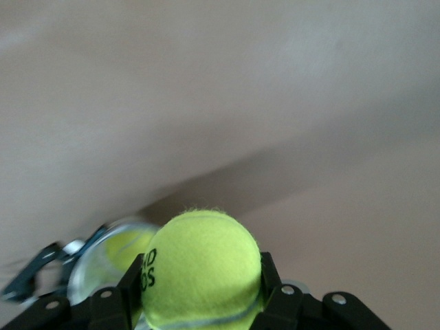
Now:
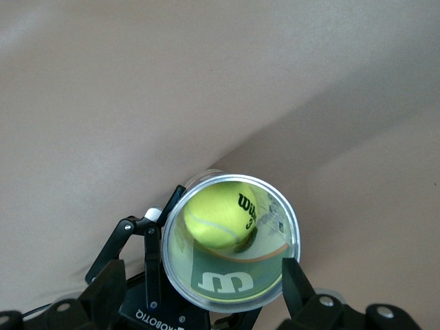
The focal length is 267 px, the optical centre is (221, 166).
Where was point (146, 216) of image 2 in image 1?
[65, 248]
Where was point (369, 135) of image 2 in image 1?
[282, 197]
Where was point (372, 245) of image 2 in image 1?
hidden
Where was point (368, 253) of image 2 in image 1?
hidden
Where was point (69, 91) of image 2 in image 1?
[32, 108]
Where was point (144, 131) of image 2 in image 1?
[94, 156]
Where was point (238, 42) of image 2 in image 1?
[188, 101]
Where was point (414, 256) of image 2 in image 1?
hidden
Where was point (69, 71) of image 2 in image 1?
[34, 90]
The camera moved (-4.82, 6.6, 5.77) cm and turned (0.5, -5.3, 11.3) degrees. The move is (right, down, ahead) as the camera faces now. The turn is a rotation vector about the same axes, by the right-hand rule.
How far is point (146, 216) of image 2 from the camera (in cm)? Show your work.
In image 1: (65, 248)
Lens distortion: small
With the camera's turn undone = (65, 248) rotated by (-0.5, 5.3, -11.3) degrees = (114, 272)
Parallax in y = 272 − 216 = 56 px
Pixels from centre = 272 − 166 = 106 px
Depth = (focal length × move down − pixels from centre × move ahead) ÷ parallax = (267 × 6.6 − 106 × 5.77) ÷ 56 = (1762.2 − 611.62) ÷ 56 = 1150.58 ÷ 56 = 20.5 cm
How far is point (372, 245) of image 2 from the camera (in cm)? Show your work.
In image 1: hidden, so can't triangulate
Depth ≈ 35.9 cm
